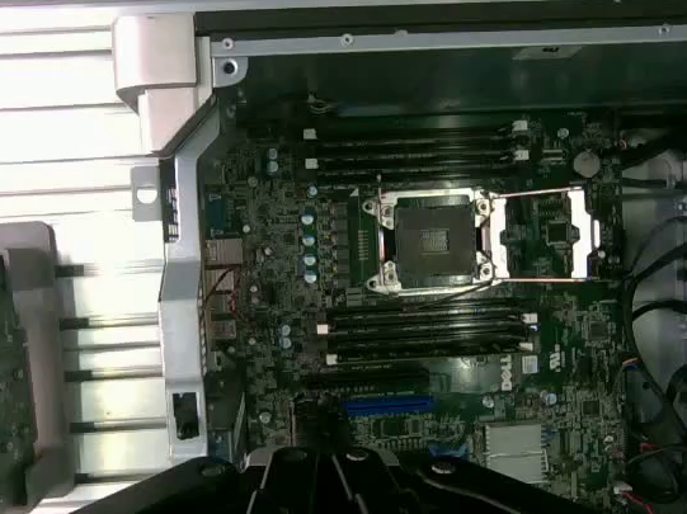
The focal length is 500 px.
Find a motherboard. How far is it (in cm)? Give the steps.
Position in the image: (414, 272)
Edge pixels: (411, 117), (414, 452)
Apparent size = sqrt((414 - 411)^2 + (452 - 117)^2) = 335 px
True size: about 24.3 cm
Depth = focal length * true size / apparent size = 500 * 24.3 / 335 = 36.3 cm
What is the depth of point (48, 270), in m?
0.367
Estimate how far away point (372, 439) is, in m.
0.365
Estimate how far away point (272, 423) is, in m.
0.362
